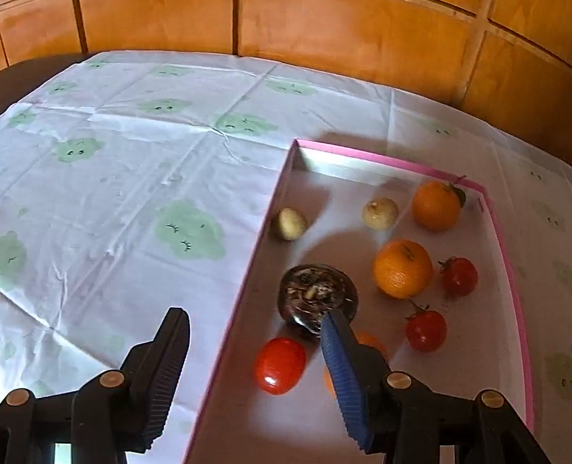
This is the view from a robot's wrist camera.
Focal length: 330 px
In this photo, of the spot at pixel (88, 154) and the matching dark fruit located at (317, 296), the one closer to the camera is the matching dark fruit located at (317, 296).
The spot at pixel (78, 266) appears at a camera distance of 20.7 cm.
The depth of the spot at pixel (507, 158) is 38.8 cm.
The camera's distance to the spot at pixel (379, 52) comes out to 45.1 cm.
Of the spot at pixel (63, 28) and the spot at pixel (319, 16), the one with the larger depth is the spot at pixel (63, 28).
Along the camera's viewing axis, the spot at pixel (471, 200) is 28.0 cm out.
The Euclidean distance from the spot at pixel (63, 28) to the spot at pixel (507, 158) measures 90.8 cm.
